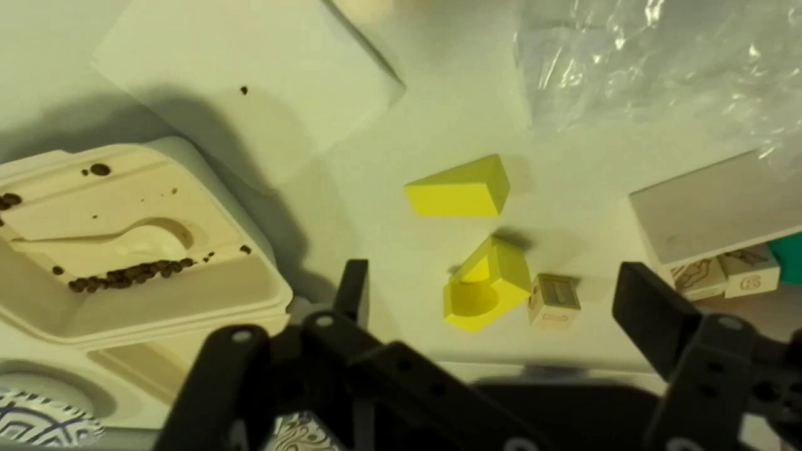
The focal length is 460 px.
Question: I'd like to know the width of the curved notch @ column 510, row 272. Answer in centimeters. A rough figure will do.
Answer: 5 centimeters

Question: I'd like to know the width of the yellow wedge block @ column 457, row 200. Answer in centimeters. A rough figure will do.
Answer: 3 centimeters

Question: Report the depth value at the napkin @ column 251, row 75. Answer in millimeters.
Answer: 250 millimeters

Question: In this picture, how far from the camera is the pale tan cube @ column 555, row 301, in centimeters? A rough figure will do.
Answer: 35 centimeters

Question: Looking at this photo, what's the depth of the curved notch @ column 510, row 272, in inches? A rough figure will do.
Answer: 12 inches

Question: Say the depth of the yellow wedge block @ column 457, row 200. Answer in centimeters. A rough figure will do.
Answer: 29 centimeters

